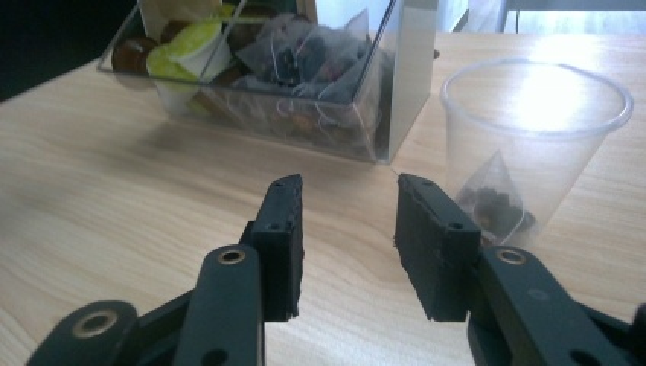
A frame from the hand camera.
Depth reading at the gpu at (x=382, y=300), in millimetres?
gpu not found
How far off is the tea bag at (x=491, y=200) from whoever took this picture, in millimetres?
160 mm
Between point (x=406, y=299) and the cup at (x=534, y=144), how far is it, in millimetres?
101 mm
